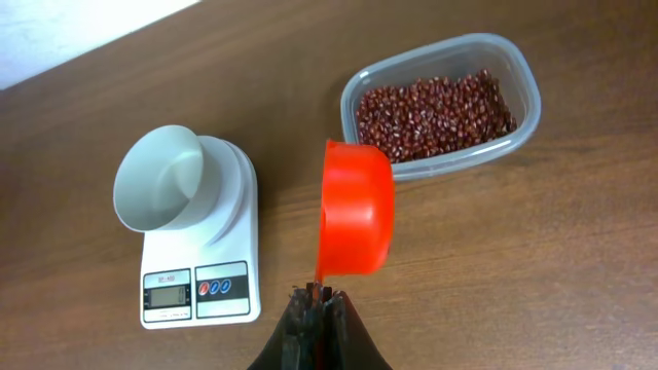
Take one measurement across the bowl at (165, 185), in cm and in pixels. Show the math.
Physical span ≈ 12.0 cm
Opposite edges: (115, 178), (219, 178)
Span in the image = 219 - 115 = 104 px
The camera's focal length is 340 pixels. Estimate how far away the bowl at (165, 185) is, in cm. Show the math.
Depth = focal length * physical span / span in the image = 340 * 12.0 / 104 = 39.2 cm
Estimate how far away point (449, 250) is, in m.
0.32
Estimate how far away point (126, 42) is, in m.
0.61
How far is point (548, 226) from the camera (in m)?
0.29
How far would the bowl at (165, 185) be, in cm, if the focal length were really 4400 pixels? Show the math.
Depth = focal length * physical span / span in the image = 4400 * 12.0 / 104 = 507.7 cm
